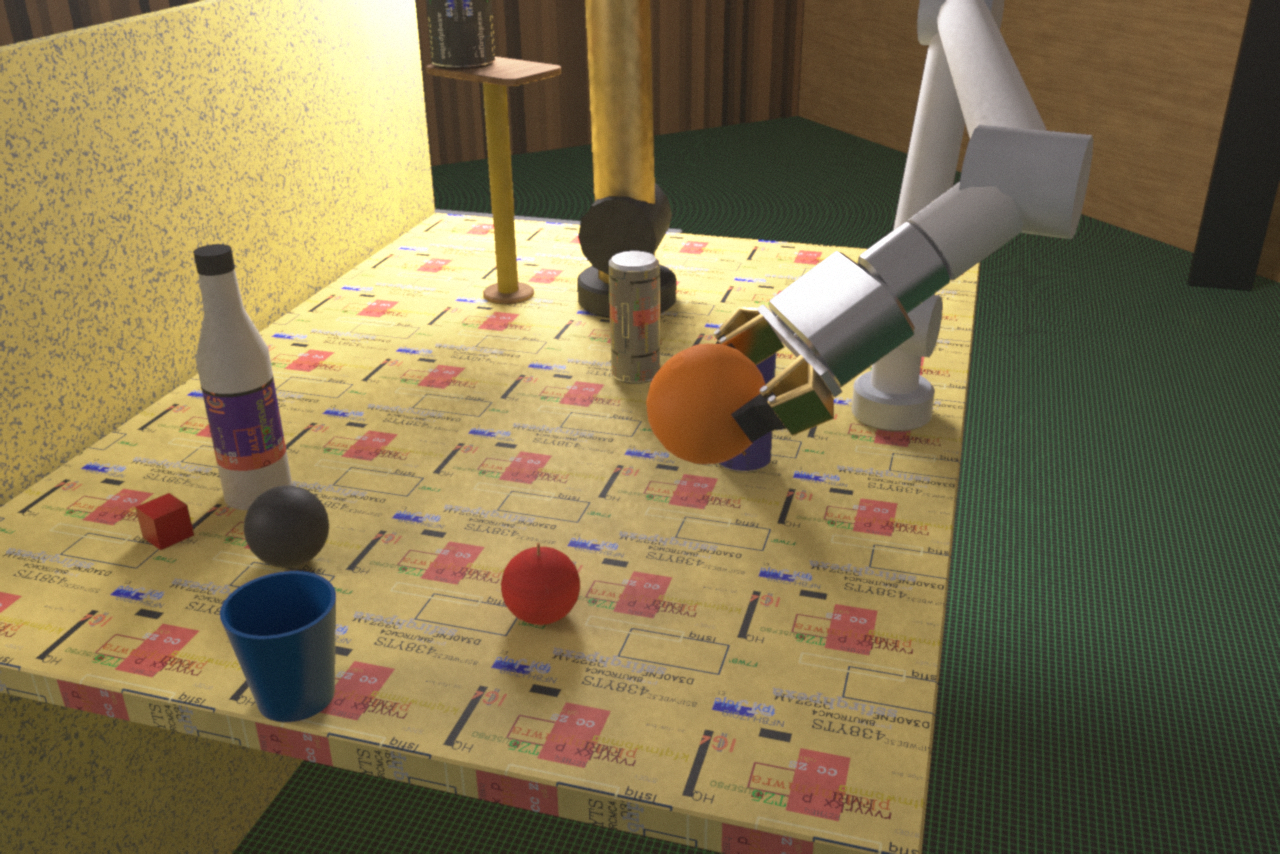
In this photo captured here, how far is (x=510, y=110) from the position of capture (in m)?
4.465

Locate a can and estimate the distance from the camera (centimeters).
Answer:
(634, 316), 120.2 centimeters

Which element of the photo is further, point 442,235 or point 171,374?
point 442,235

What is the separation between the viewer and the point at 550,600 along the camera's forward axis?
84.4 centimetres

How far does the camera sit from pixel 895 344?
0.680 meters

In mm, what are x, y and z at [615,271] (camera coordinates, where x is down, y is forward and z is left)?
(-160, 1188, 25)

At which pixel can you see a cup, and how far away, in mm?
(290,659), 749 mm

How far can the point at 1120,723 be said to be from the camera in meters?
1.671

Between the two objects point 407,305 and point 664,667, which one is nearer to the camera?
point 664,667

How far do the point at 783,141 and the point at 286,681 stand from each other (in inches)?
166.52

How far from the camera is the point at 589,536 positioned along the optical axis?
98.0cm

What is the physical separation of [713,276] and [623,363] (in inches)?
13.76

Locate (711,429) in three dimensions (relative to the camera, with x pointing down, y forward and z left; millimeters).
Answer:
(1, 685, -42)

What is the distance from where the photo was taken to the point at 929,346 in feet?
3.640

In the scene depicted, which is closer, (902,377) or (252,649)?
(252,649)

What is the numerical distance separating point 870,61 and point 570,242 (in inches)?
130.20

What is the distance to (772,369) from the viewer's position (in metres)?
1.031

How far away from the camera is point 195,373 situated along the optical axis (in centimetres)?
128.4

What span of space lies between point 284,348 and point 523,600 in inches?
24.80
